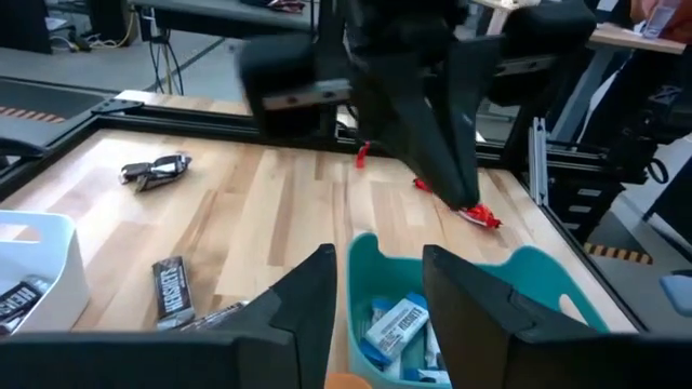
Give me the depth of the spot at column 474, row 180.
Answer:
15.9 cm
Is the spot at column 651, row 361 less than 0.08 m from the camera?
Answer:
yes
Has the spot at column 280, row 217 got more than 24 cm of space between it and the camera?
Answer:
yes
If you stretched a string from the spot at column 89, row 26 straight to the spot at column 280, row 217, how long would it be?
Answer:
460.2 cm
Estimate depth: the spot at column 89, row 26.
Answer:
369.6 cm
